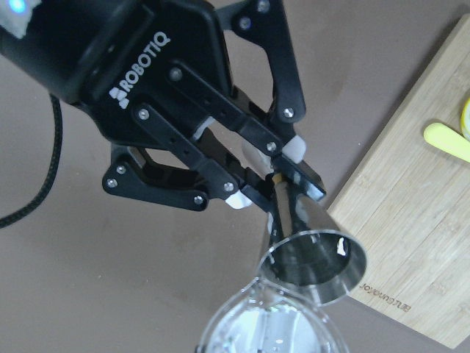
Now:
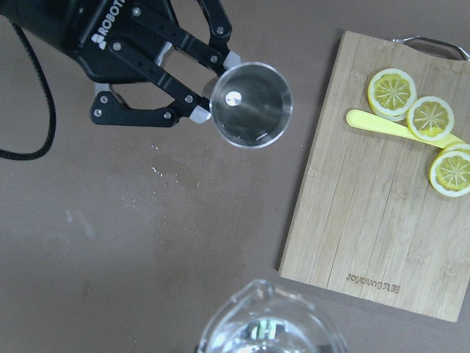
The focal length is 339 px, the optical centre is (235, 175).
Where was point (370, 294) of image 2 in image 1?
[378, 305]
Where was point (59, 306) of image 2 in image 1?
[80, 233]
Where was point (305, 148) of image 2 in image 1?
[362, 147]
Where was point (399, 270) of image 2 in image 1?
[417, 293]
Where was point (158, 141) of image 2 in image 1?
hidden
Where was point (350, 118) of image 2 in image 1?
[429, 131]
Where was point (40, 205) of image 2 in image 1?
[64, 137]
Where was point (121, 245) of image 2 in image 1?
hidden
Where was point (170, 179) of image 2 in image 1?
hidden
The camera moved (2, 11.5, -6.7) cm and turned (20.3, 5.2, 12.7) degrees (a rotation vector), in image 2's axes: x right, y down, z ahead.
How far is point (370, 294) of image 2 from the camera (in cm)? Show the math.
Match in image 1: (378, 305)
Lens distortion: small
With the camera's turn undone = (378, 305) rotated by (-20.3, -5.2, -12.7) degrees = (412, 420)
Shift in y = 420 − 294 = 126 px
Pixels from centre = 420 − 175 = 245 px
Depth = (focal length × move down − pixels from centre × move ahead) ÷ shift = (339 × 11.5 − 245 × (-6.7)) ÷ 126 = (3898.5 − (-1641.5)) ÷ 126 = 5540 ÷ 126 = 44.0 cm
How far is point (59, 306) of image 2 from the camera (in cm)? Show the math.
Match in image 1: (80, 233)
Lens distortion: small
With the camera's turn undone = (80, 233) rotated by (-20.3, -5.2, -12.7) degrees = (47, 424)
Shift in y = 424 − 306 = 118 px
Pixels from centre = 424 − 175 = 249 px
Depth = (focal length × move down − pixels from centre × move ahead) ÷ shift = (339 × 11.5 − 249 × (-6.7)) ÷ 118 = (3898.5 − (-1668.3)) ÷ 118 = 5566.8 ÷ 118 = 47.2 cm
